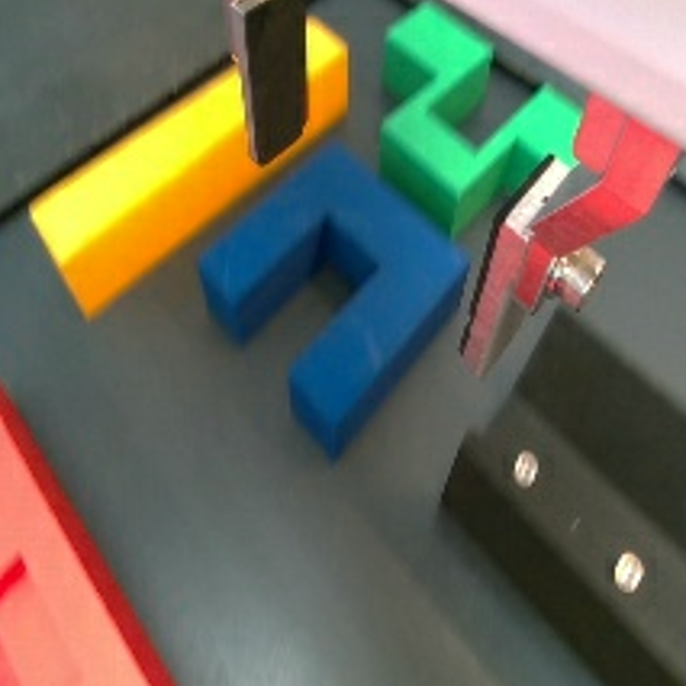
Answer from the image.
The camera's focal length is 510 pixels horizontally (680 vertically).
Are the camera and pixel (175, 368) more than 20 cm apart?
Yes.
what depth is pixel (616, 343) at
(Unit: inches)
About 10.8 in.
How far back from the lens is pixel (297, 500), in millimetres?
About 234 mm.
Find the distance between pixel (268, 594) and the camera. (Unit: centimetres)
About 21.7 cm.
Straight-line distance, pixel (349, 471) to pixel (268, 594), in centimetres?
About 5.5 cm.
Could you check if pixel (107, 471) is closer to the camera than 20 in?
Yes.
